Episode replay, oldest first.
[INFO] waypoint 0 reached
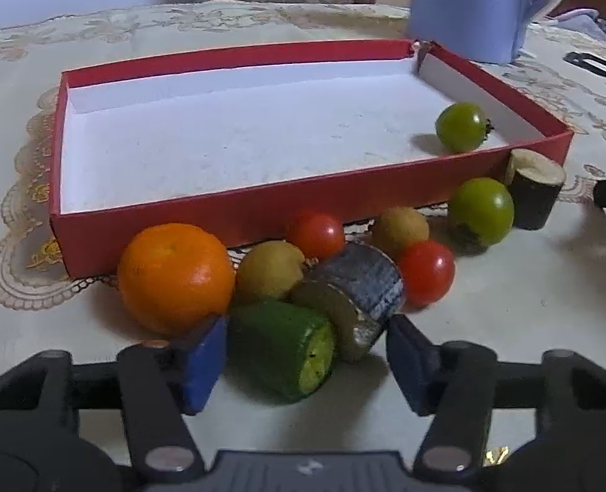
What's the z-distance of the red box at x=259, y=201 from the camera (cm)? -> around 20.0 cm
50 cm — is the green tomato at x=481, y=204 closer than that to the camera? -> yep
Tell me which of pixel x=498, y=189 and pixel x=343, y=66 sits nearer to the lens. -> pixel x=498, y=189
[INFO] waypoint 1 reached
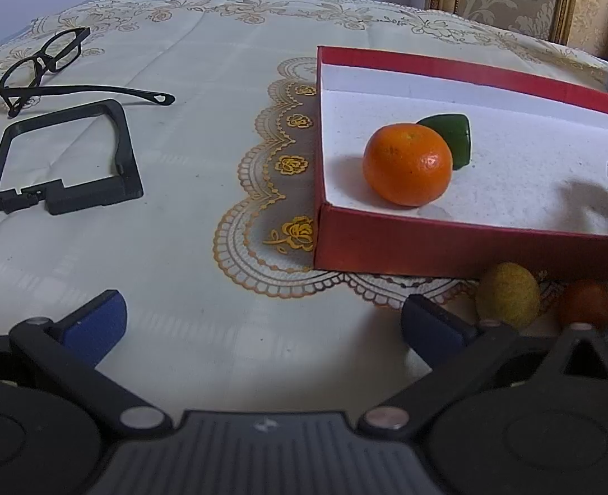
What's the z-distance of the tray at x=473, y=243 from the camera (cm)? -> around 15.4 cm
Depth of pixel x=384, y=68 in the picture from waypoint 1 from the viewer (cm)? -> around 28.6 cm
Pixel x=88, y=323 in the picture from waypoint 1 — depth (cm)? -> around 10.8 cm
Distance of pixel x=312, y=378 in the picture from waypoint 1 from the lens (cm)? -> around 13.8 cm
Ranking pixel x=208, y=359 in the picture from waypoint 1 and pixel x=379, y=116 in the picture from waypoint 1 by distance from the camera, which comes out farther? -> pixel x=379, y=116 in the picture from waypoint 1
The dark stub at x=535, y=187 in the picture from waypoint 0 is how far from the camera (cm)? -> around 22.6 cm
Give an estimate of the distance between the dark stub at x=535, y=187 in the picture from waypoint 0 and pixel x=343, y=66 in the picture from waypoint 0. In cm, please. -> around 21.5 cm
